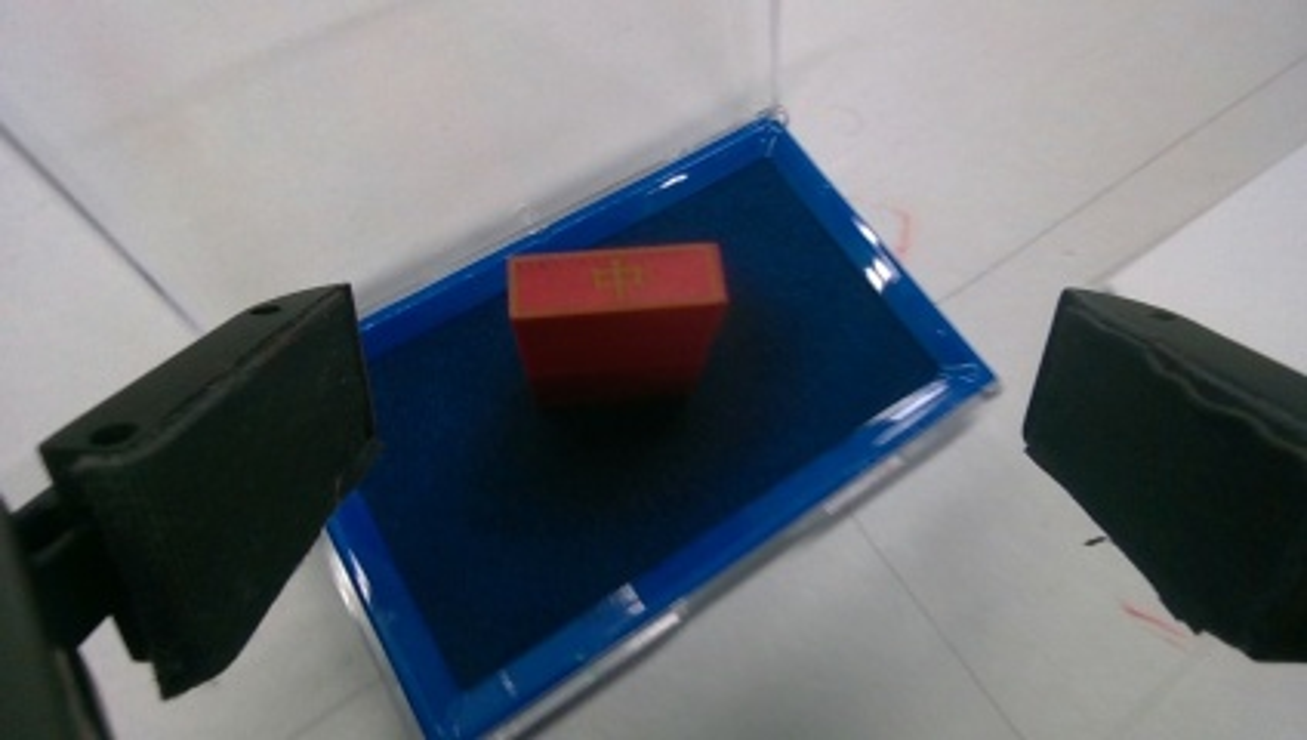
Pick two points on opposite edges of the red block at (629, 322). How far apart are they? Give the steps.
True span ≈ 3.3 cm
Edges: (517, 331), (726, 315)
Span in pixels = sqrt((726 - 517)^2 + (331 - 315)^2) = 210 px
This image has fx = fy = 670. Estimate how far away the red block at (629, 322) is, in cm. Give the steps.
Depth = focal length * true span / span in pixels = 670 * 3.3 / 210 = 10.5 cm
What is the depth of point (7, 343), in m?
0.15
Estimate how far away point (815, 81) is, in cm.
19.2
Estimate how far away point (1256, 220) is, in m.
0.18
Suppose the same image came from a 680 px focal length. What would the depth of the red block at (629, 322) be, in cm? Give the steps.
Depth = focal length * true span / span in pixels = 680 * 3.3 / 210 = 10.7 cm
